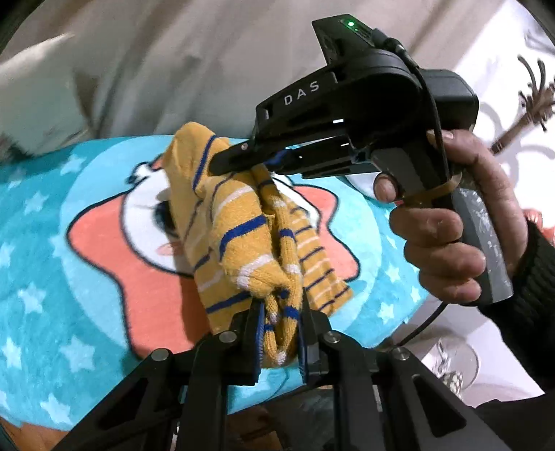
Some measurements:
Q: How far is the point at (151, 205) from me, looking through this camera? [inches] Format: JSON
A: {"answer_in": 12.2}
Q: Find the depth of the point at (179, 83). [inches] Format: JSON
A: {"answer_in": 13.2}
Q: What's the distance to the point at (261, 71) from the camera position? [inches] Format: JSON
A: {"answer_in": 14.7}
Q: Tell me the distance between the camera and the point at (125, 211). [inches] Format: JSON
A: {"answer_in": 11.2}
